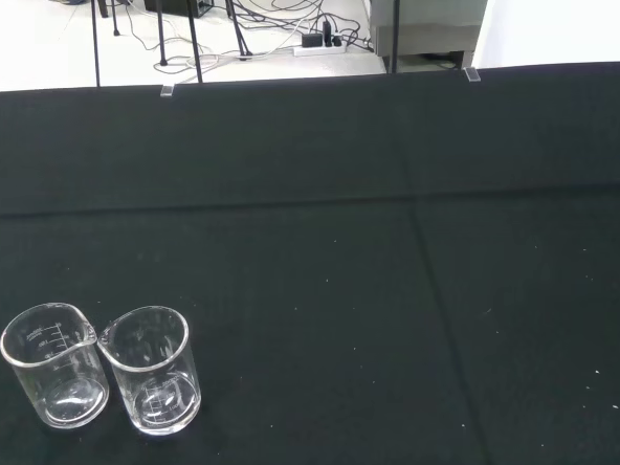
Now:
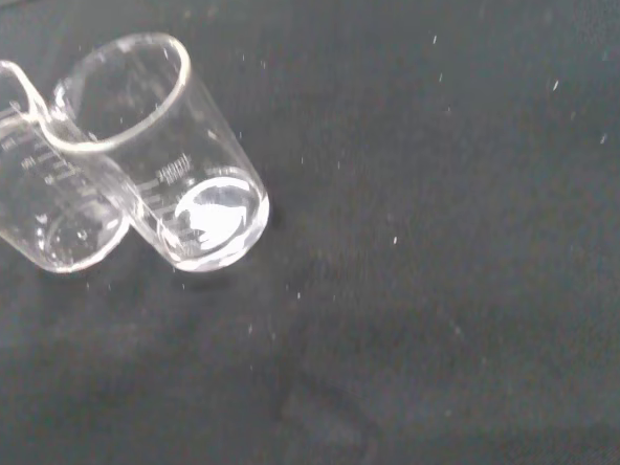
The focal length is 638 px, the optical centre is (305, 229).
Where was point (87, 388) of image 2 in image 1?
out of view
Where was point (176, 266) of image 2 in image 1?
[142, 430]
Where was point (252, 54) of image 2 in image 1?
[187, 296]
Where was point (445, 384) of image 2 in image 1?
out of view
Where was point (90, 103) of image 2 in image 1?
[119, 336]
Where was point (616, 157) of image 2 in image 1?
[380, 393]
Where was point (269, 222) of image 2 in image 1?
[200, 408]
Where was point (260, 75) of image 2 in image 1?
[192, 311]
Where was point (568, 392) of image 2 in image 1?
out of view
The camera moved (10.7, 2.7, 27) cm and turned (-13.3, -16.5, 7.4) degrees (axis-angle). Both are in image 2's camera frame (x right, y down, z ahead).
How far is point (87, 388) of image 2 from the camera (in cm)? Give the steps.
Match in image 1: out of view, so can't triangulate
Depth ≈ 29.7 cm
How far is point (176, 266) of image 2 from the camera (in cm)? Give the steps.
Match in image 1: (142, 430)
Lens distortion: small
With the camera's turn undone = (142, 430) rotated by (13.3, 16.5, -7.4) degrees = (348, 278)
Disparity in x = 348 - 176 = 172 px
Pixels from centre = 348 - 305 = 43 px
Depth = (focal length · move right - pixels from centre · move ahead) / disparity = (638 · 10.7 - 43 · 27) / 172 = (6826.6 - 1161) / 172 = 5665.6 / 172 = 32.9 cm
